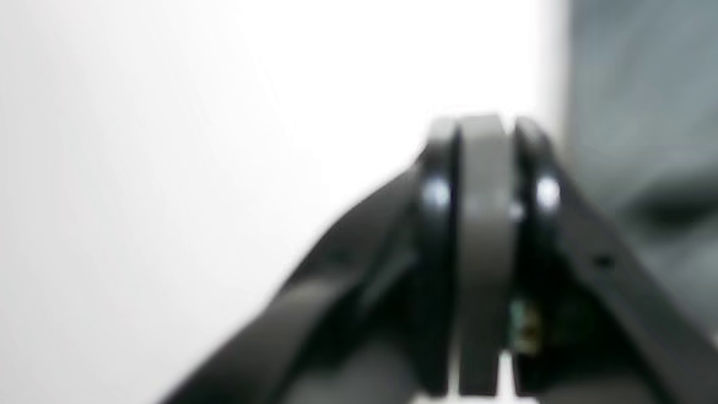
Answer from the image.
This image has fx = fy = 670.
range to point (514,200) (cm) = 9.5
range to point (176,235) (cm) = 20.8
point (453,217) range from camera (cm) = 9.6
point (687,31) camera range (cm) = 17.2
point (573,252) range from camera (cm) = 8.5
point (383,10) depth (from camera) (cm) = 19.2
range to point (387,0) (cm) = 19.2
